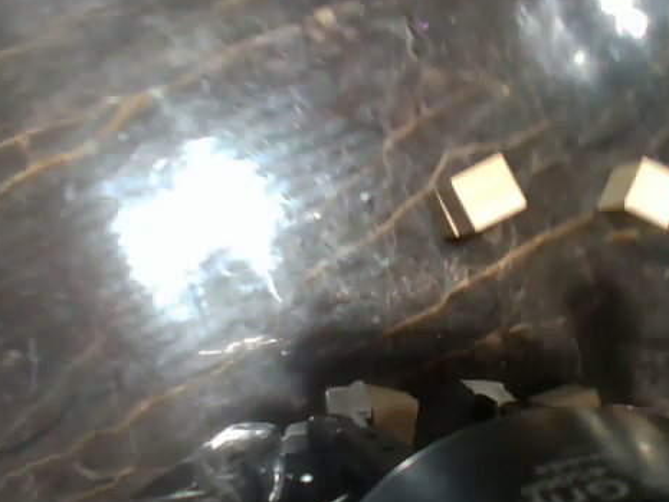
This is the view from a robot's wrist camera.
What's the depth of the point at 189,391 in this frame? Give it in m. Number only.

0.232

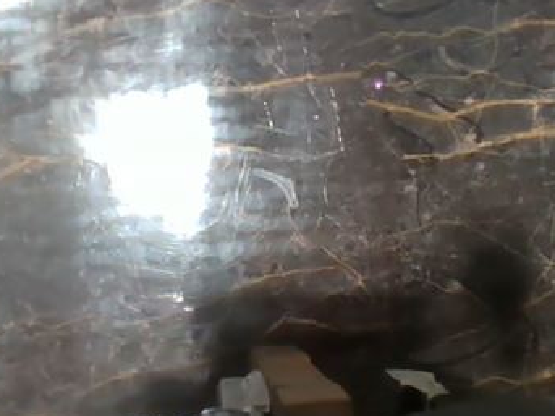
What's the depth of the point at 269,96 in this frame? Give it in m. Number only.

0.308

